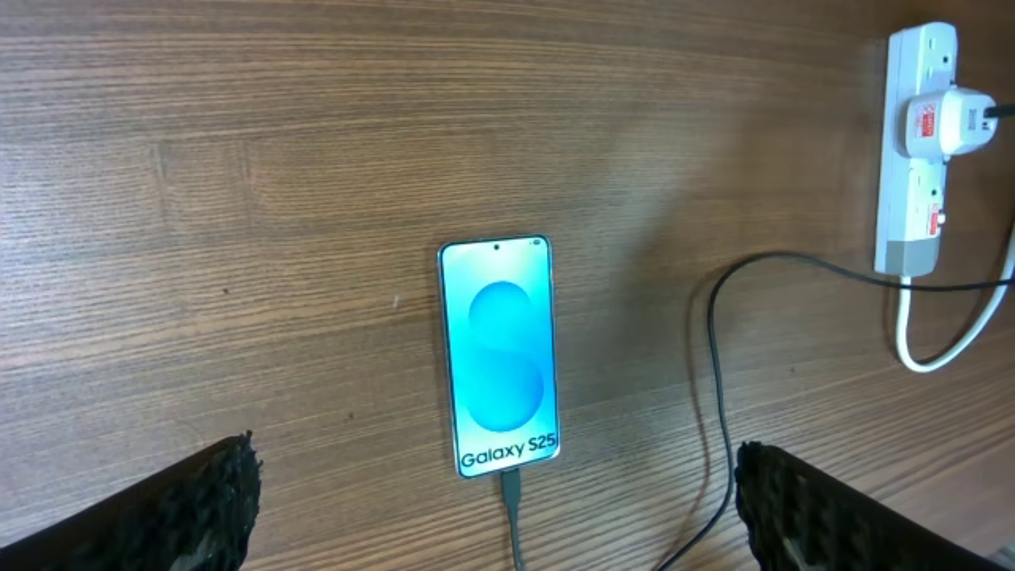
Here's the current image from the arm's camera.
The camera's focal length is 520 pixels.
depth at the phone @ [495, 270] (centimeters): 30.5
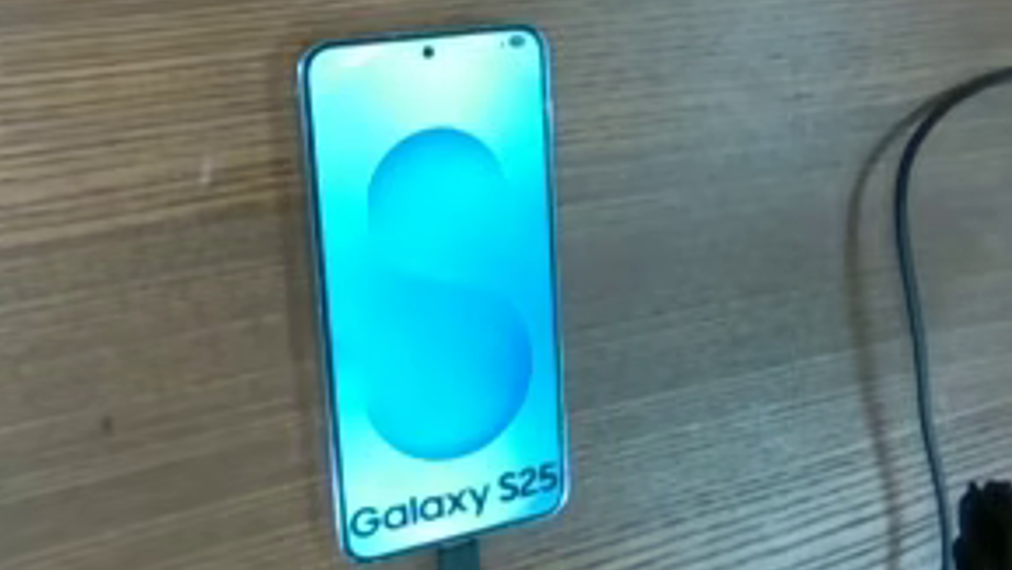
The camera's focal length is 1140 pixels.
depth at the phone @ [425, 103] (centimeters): 30.5
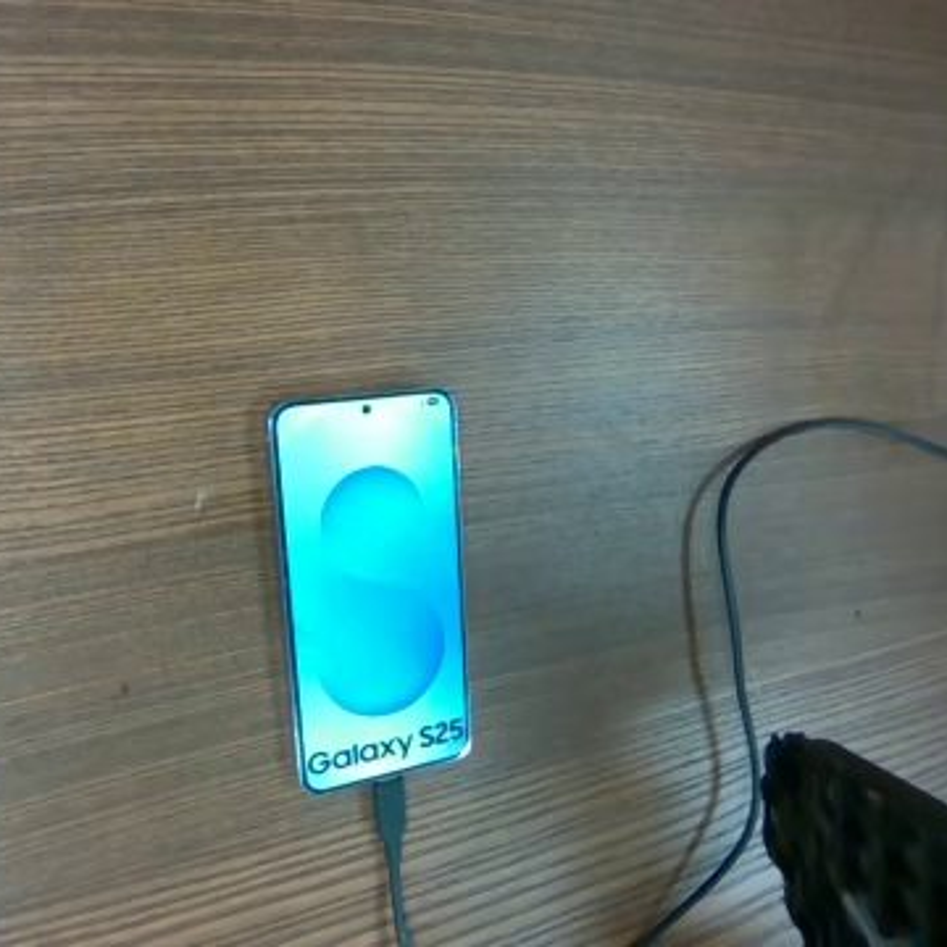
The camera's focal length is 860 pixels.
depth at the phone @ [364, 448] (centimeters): 30.5
